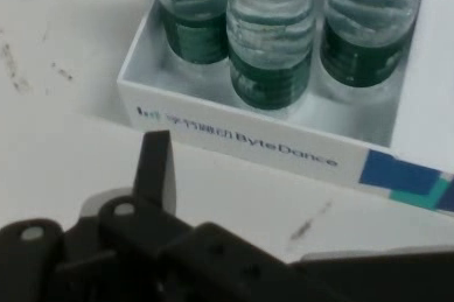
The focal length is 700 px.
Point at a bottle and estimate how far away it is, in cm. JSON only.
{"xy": [272, 11], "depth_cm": 42.8}
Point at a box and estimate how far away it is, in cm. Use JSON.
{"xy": [378, 148], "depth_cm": 45.6}
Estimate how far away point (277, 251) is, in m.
0.506
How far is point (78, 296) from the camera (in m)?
0.126
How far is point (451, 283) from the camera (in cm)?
10.9
